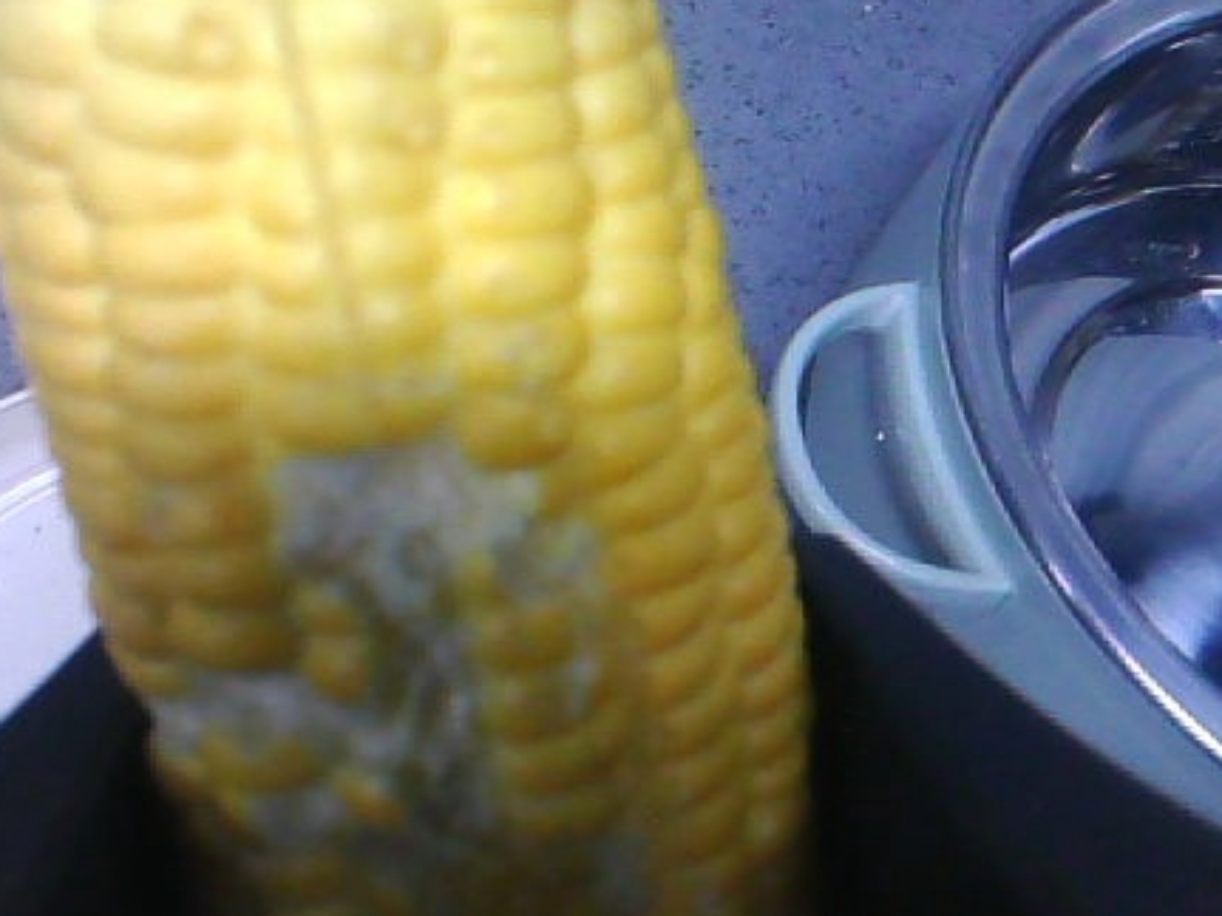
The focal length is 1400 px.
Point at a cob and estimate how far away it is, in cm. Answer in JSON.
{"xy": [352, 231], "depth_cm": 7.6}
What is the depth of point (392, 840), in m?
0.084
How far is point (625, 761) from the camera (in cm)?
8.6
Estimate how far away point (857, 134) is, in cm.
49.0
